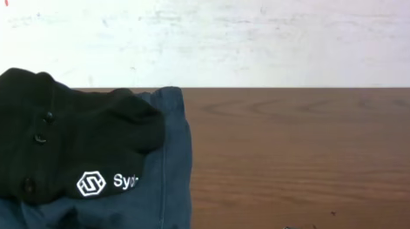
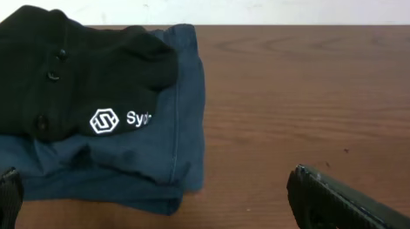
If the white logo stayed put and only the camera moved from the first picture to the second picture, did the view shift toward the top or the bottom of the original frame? the bottom
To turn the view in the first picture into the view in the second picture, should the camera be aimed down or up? down
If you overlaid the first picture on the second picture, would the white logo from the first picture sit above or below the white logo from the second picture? below
